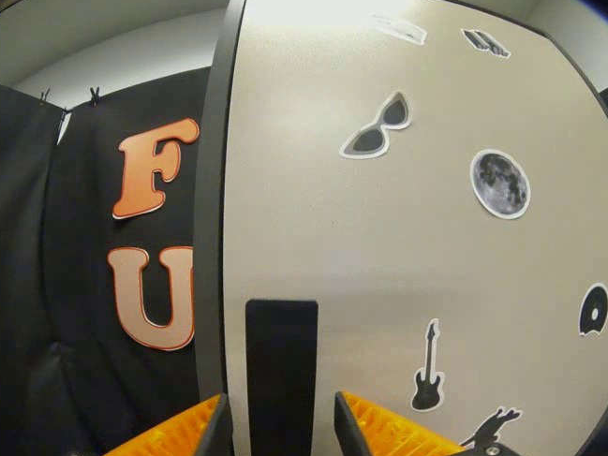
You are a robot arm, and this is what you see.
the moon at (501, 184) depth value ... 14.7cm
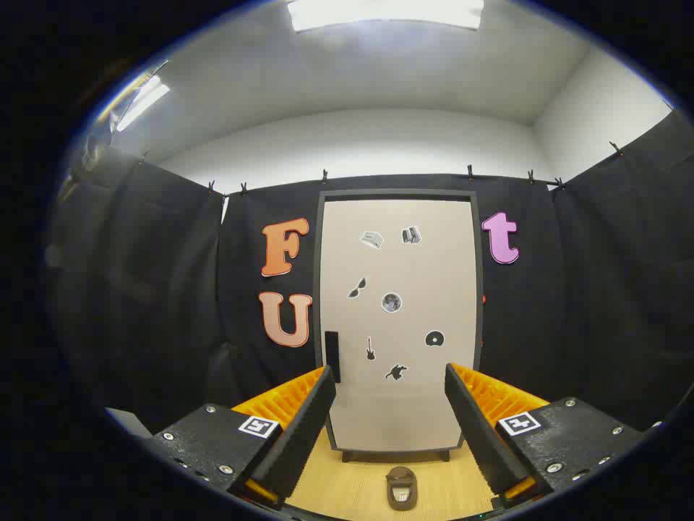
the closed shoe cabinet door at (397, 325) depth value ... 45.8cm
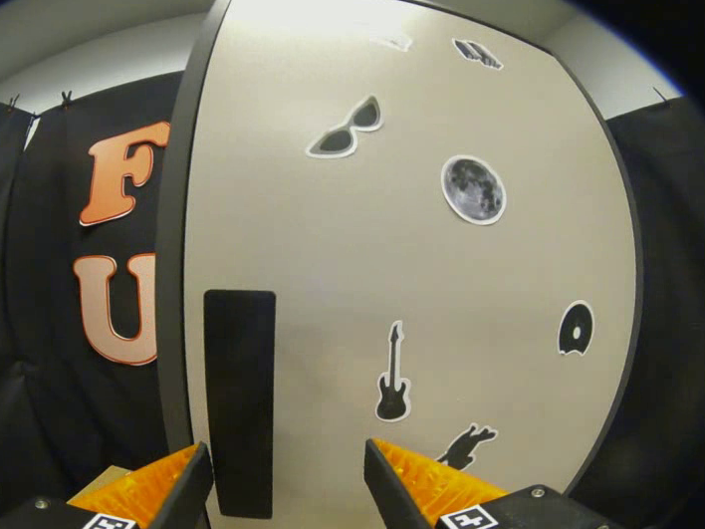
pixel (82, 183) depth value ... 58.6cm
